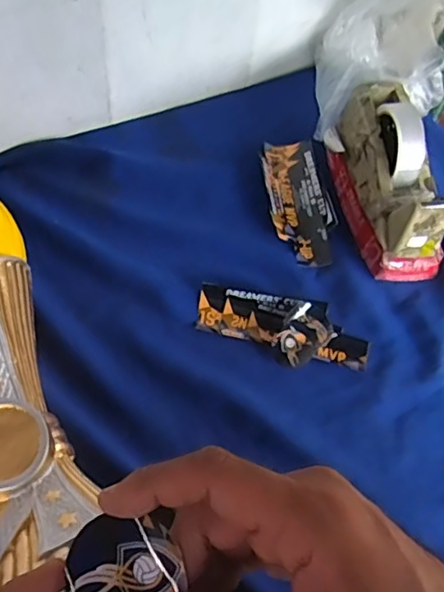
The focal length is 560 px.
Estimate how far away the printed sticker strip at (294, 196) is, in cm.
68.5
